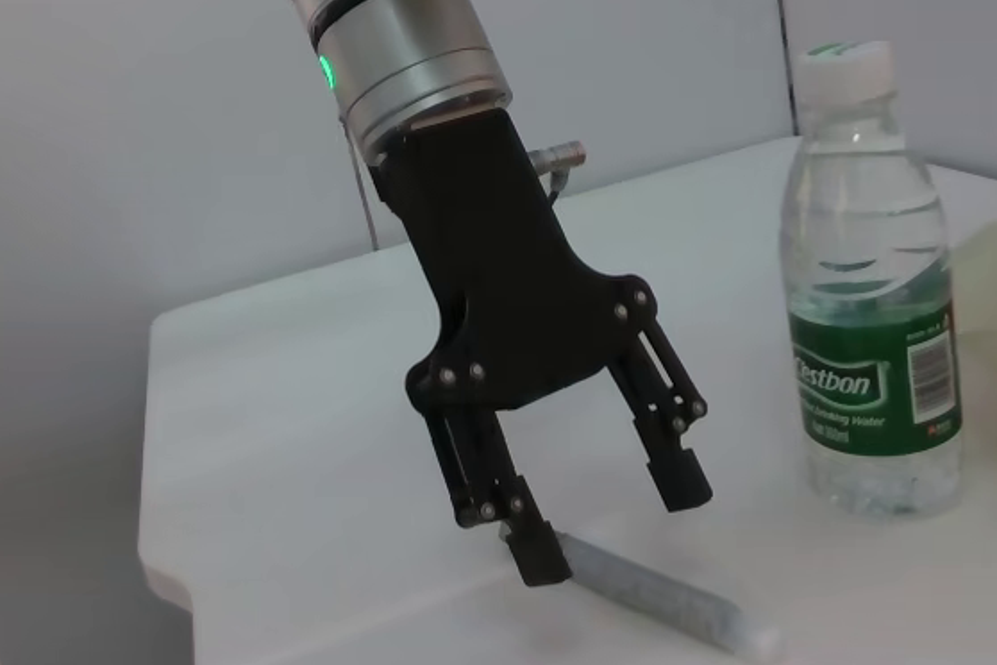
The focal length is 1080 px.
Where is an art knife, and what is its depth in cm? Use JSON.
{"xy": [656, 590], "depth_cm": 38.3}
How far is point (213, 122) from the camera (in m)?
0.87
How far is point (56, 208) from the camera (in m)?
0.85
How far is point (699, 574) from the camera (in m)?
0.41
